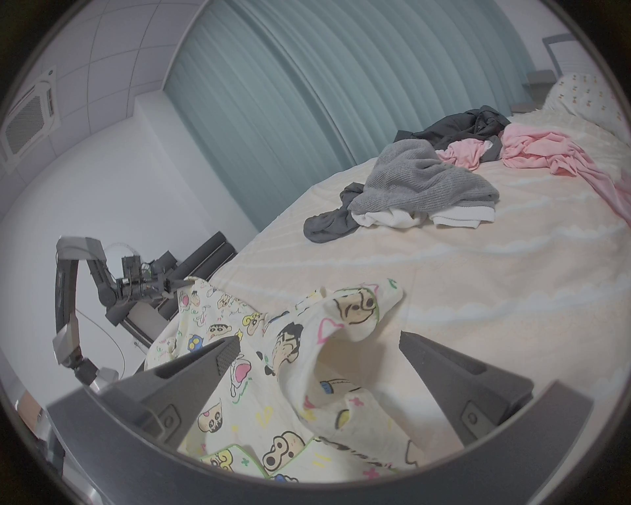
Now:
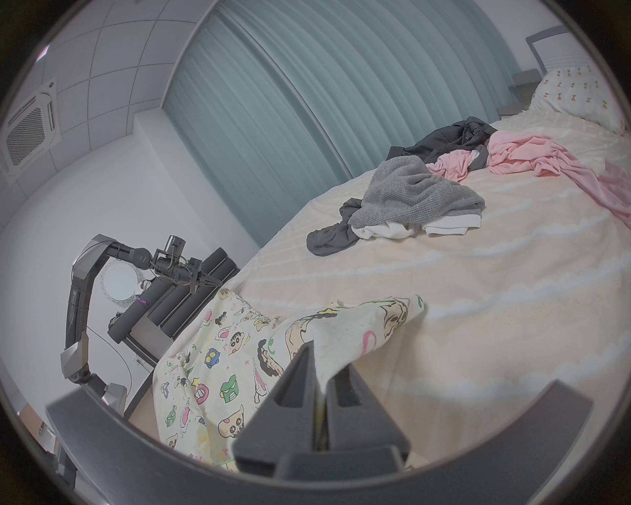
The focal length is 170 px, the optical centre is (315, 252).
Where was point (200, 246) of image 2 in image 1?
[199, 230]
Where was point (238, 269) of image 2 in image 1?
[236, 253]
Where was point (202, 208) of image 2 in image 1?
[202, 191]
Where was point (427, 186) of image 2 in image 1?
[436, 172]
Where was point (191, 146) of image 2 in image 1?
[192, 128]
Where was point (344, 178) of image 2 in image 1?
[348, 164]
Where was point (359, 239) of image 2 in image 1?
[359, 226]
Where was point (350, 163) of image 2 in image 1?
[355, 150]
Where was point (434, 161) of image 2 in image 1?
[444, 148]
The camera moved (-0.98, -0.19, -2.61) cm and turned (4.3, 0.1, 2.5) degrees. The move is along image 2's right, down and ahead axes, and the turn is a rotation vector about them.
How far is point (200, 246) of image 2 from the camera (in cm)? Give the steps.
In image 1: (199, 230)
Lens distortion: too large to triangulate
Depth by eye ≈ 187.6 cm
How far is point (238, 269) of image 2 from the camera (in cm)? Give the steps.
In image 1: (236, 253)
Lens distortion: small
With the camera's turn undone = (236, 253) rotated by (-4.3, -0.1, -2.5) degrees = (236, 269)
Shift in x = 236 - 238 = -2 px, too small to triangulate
Depth by eye ≈ 213.3 cm
